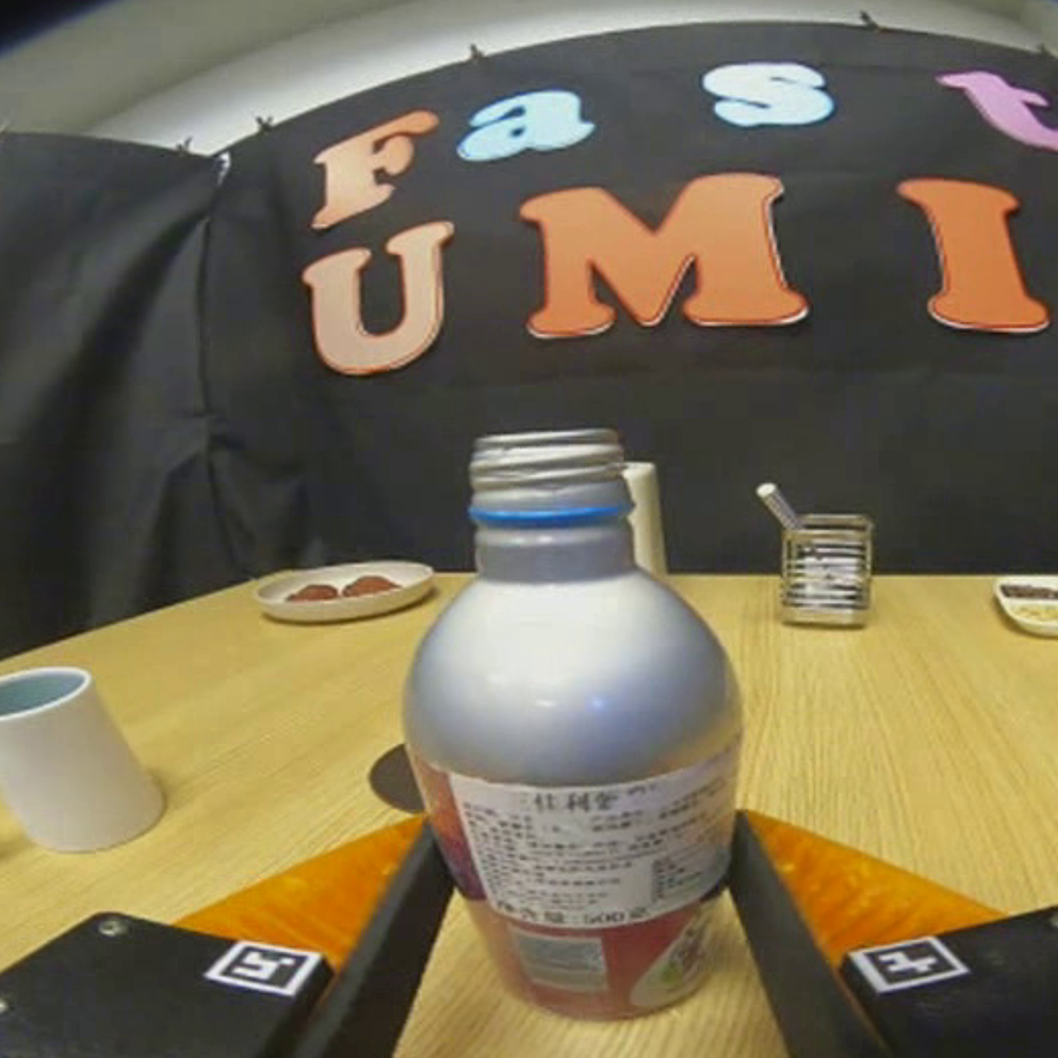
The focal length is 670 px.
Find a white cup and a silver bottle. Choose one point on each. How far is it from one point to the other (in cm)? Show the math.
White cup: at (56, 759), depth ≈ 21.8 cm
Silver bottle: at (575, 690), depth ≈ 10.3 cm
Offset in the image plane ≈ 23.5 cm
Depth offset = 21.8 − 10.3 = 11.5 cm
Total distance = √(offset in the image plane² + depth offset²) = √(23.5² + 11.5²) = 26.2 cm
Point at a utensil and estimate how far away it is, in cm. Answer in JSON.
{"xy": [826, 567], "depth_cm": 53.0}
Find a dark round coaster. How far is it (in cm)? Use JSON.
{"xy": [392, 781], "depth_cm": 33.2}
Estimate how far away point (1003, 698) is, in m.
0.345
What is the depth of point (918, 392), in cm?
68.9
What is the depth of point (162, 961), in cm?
6.8
